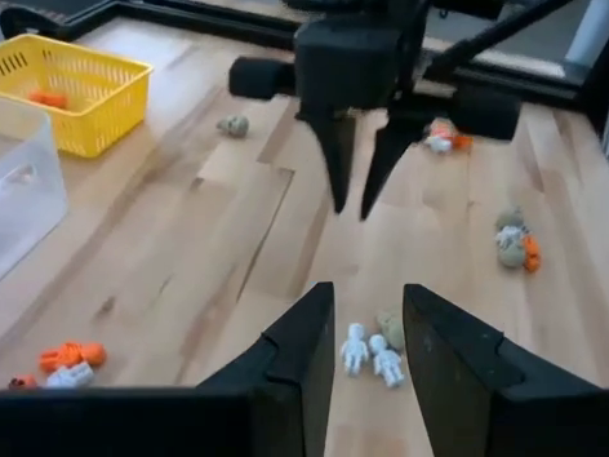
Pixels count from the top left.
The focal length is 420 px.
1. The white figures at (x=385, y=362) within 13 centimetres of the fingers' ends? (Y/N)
N
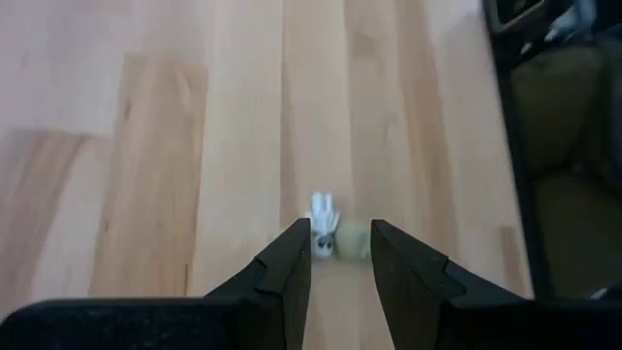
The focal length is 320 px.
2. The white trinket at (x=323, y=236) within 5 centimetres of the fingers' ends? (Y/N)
N
